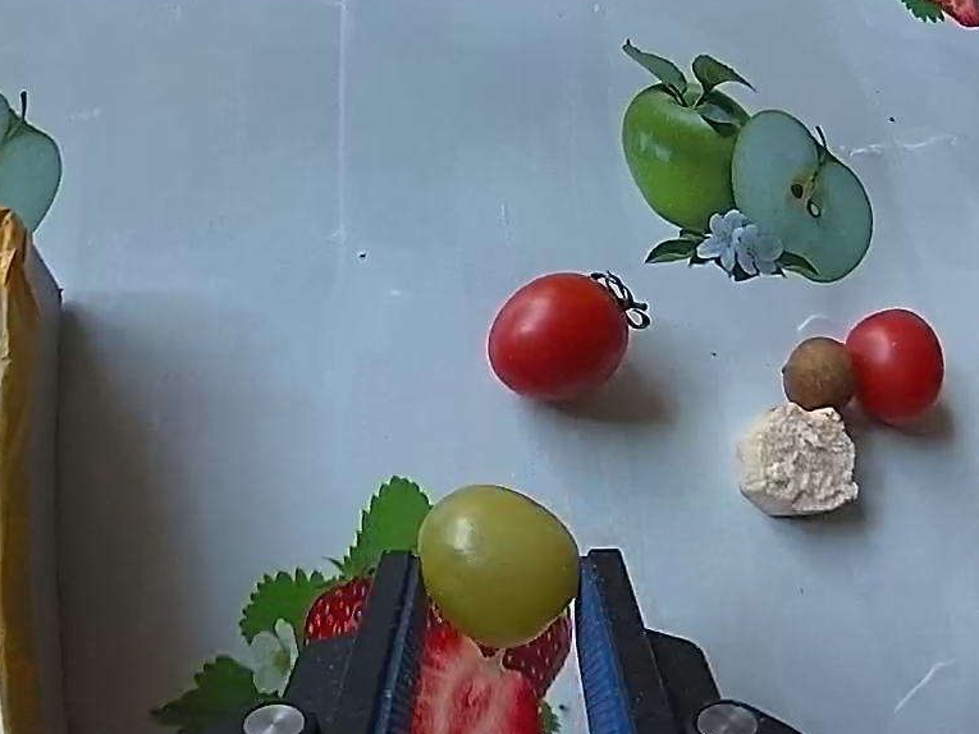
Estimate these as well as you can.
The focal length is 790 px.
If the frame were rotated by one half-turn, where would the small brown round fruit located at 817,371 sit relative to the green grape located at 497,550, left or right?
left
Would the left-right distance between the green grape located at 497,550 and the pale crumbly chunk located at 795,458 start shrinking if the green grape located at 497,550 rolled toward the left of the picture?
no
Suppose the image is a map with north at the bottom. Is the green grape located at 497,550 north of the small brown round fruit located at 817,371?
yes
If they were exactly equal in size, which would fill less of the frame: the green grape located at 497,550 or the small brown round fruit located at 817,371?
the small brown round fruit
A rope from the camera is just long enough to reach the pale crumbly chunk located at 795,458. Would it reach the green grape located at 497,550 too?
yes
Starting from the centre of the picture, which direction leads away from the pale crumbly chunk located at 795,458, left or right?
left
